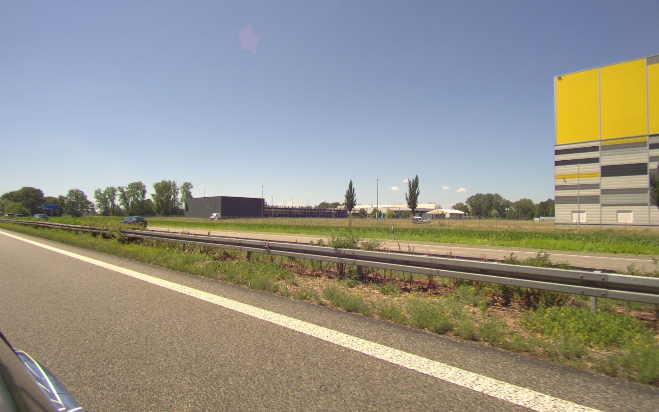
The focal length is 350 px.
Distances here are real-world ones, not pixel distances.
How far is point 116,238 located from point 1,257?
4.72 metres

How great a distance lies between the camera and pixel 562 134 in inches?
2611

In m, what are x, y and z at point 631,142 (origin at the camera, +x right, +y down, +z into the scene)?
(51.09, -10.39, 59.75)

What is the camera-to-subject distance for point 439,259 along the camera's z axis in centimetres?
584

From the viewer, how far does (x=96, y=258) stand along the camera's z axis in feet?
35.8

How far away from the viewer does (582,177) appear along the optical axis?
64.0 metres

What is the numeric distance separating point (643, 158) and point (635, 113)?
24.8 feet

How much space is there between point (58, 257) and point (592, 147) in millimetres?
77293

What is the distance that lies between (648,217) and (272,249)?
73.0 metres

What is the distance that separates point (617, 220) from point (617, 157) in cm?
1056

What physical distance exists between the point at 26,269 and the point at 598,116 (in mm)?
79504

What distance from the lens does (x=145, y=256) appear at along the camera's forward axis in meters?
11.6

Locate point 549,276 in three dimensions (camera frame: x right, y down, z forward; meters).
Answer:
(3.04, 0.95, 4.86)

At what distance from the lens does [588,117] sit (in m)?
63.9

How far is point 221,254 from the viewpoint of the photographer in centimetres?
1108

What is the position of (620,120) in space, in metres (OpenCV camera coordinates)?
(50.11, -14.28, 60.86)

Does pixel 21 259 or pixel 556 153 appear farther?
pixel 556 153

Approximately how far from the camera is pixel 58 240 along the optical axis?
18426mm

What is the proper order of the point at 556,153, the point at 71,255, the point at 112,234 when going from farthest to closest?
the point at 556,153
the point at 112,234
the point at 71,255

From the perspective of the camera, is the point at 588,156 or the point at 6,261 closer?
the point at 6,261

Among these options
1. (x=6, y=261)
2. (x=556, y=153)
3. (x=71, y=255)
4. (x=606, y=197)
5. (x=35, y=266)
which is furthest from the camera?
(x=556, y=153)

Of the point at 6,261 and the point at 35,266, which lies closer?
the point at 35,266

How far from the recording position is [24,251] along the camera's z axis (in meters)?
13.3
